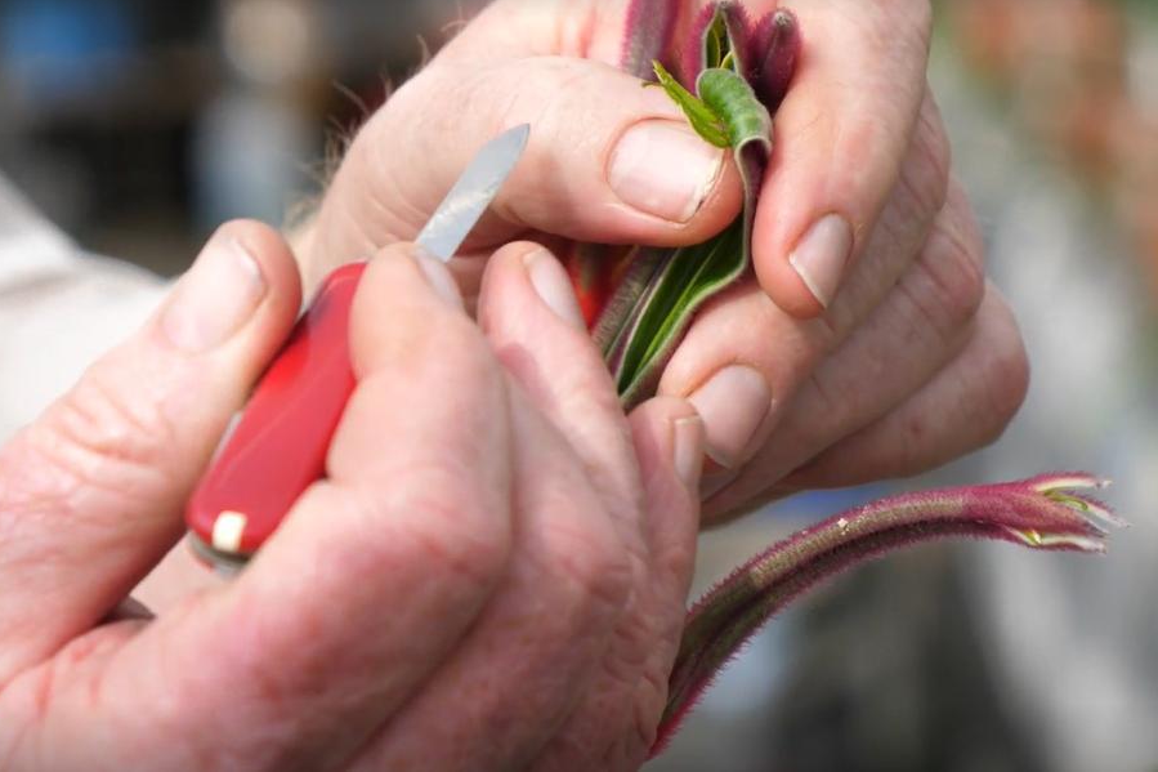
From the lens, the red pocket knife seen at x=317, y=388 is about 0.321 m away.
